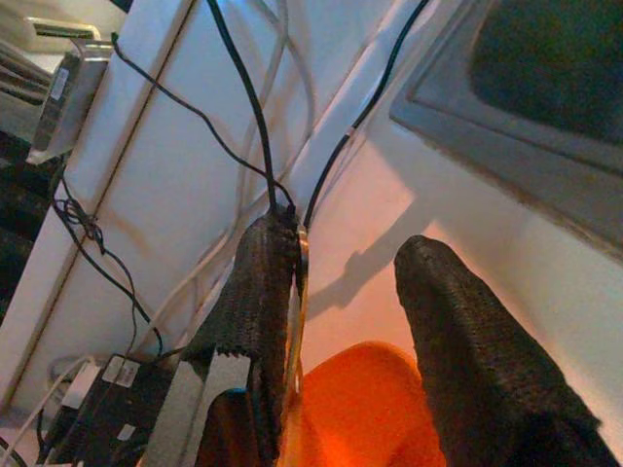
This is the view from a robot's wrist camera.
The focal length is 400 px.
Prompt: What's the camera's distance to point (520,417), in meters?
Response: Estimated at 0.056 meters.

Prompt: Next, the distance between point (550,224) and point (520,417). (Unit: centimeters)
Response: Roughly 10.5 centimeters.

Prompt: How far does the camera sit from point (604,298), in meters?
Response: Somewhere near 0.113 meters.

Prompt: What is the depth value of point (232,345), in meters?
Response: It's about 0.063 meters away.

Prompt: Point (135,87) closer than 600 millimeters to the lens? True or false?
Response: True.

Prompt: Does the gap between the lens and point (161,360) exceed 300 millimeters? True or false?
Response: True.

